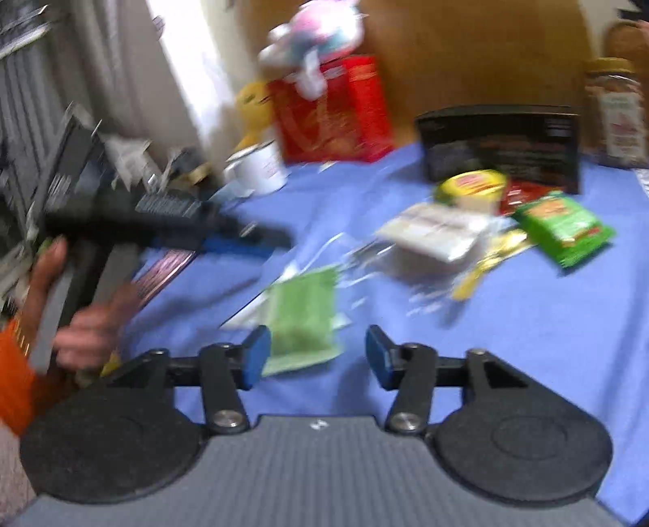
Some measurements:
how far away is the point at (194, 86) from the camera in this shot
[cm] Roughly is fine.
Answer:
69
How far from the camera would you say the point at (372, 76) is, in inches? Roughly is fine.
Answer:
18
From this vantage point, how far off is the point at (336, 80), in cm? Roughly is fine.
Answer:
44
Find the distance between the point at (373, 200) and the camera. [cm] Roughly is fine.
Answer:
35
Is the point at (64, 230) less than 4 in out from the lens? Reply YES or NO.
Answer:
NO
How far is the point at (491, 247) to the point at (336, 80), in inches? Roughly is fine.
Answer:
15
